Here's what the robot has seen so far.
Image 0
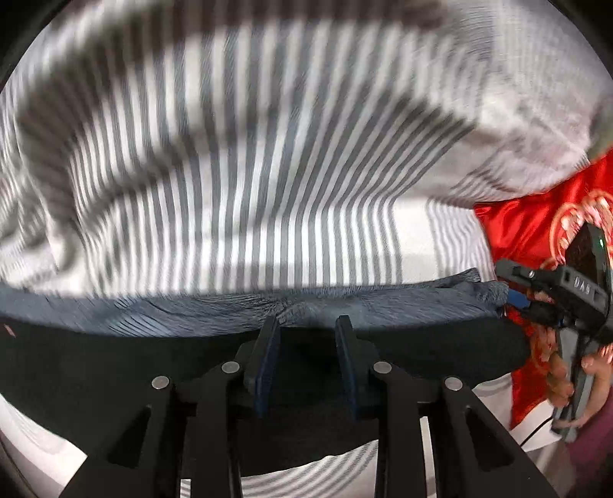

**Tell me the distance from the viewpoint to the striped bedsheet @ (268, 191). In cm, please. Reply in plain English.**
The range from the camera to the striped bedsheet @ (268, 191) is 19.2 cm.

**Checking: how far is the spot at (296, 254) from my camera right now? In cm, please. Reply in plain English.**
By my estimate, the spot at (296, 254) is 22.5 cm from the camera.

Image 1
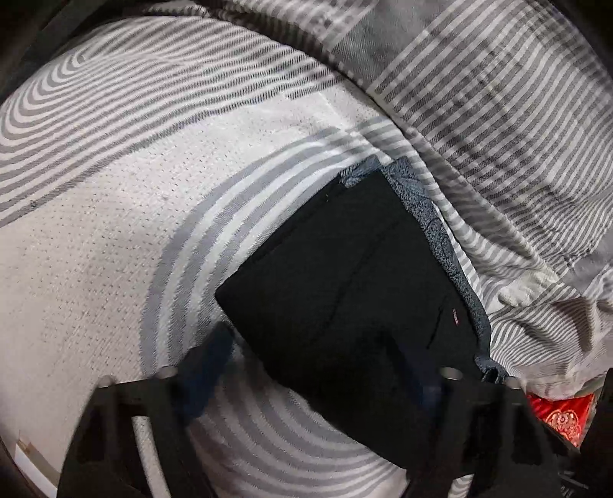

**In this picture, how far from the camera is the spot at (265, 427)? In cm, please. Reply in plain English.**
The distance between the camera and the spot at (265, 427) comes out to 10.8 cm.

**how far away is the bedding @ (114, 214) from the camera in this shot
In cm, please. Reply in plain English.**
The distance between the lens and the bedding @ (114, 214) is 9.4 cm.

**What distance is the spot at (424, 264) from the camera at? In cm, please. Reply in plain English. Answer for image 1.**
Along the camera's viewing axis, the spot at (424, 264) is 16.5 cm out.

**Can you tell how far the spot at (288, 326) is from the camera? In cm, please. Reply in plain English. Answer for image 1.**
The distance between the lens and the spot at (288, 326) is 11.0 cm.

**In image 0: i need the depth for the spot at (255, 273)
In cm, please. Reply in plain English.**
The spot at (255, 273) is at a depth of 21.5 cm.

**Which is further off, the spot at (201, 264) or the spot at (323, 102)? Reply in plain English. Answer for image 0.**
Of the spot at (201, 264) and the spot at (323, 102), the camera is farther from the spot at (201, 264).

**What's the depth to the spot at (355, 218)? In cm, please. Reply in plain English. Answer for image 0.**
Along the camera's viewing axis, the spot at (355, 218) is 24.4 cm out.

